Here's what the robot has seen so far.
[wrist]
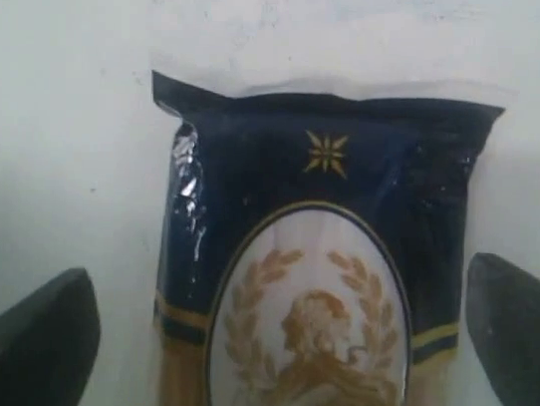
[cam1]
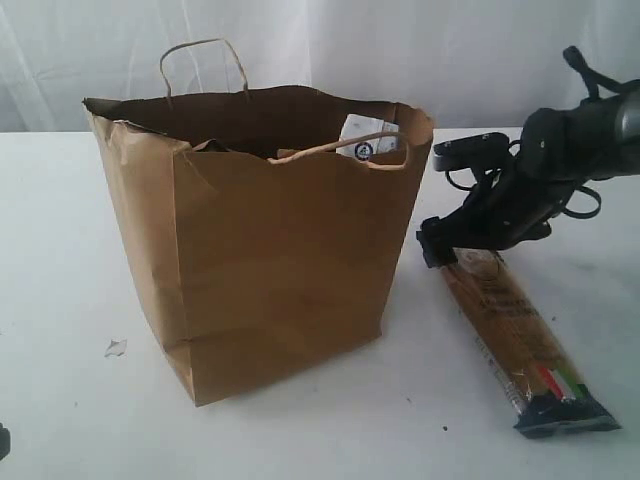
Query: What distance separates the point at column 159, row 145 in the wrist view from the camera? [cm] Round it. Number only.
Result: 15
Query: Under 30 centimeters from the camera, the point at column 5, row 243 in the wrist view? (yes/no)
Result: Yes
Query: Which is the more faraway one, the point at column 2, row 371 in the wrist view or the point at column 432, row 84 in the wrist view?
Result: point at column 432, row 84 in the wrist view
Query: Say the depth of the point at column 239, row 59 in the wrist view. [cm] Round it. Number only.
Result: 15
